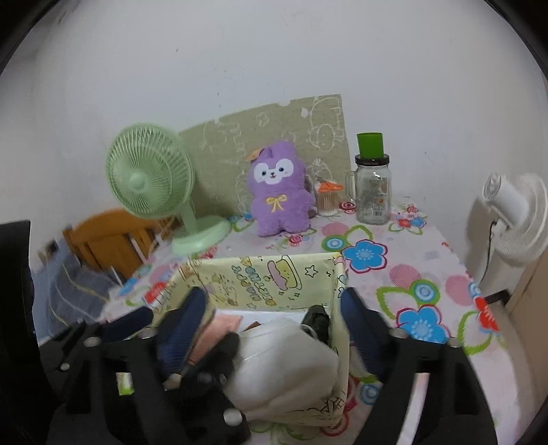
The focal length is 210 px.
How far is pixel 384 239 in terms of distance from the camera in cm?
36.1

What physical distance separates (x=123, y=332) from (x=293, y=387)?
136 mm

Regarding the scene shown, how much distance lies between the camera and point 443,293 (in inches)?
8.60

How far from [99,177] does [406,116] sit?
1070 mm

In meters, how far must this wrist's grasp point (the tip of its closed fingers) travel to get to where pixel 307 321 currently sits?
0.089

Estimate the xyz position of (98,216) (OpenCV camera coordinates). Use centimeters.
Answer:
(-76.0, -8.0, 68.9)

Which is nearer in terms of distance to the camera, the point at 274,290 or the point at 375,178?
the point at 274,290

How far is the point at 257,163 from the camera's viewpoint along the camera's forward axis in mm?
473

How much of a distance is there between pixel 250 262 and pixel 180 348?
0.529 feet

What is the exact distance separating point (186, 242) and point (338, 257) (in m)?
0.409

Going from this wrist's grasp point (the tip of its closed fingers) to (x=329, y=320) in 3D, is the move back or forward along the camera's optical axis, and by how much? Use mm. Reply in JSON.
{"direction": "forward", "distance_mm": 61}

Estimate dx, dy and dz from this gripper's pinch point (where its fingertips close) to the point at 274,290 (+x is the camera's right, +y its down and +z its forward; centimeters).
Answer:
(0.2, 3.0, 11.5)

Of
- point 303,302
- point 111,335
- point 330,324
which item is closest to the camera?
point 111,335

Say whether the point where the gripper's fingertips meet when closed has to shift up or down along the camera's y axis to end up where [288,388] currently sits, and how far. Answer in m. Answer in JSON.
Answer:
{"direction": "down", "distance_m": 0.047}

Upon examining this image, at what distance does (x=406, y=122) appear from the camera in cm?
40.4

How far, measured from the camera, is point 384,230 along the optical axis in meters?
0.385

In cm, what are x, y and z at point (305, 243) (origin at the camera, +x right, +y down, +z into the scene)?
(6.5, 1.8, 41.5)

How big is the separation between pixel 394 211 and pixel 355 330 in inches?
17.29

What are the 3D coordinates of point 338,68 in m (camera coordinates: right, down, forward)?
(0.160, -0.399, 0.371)

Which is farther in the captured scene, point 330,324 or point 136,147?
point 136,147

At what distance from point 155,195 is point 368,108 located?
52.7cm

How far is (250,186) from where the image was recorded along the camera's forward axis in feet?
1.584

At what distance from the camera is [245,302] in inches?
10.48

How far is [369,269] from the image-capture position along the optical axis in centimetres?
30.7

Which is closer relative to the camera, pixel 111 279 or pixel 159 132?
pixel 159 132

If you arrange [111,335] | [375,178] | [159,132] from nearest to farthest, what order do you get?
[111,335] → [159,132] → [375,178]

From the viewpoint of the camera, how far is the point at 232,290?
0.261 meters
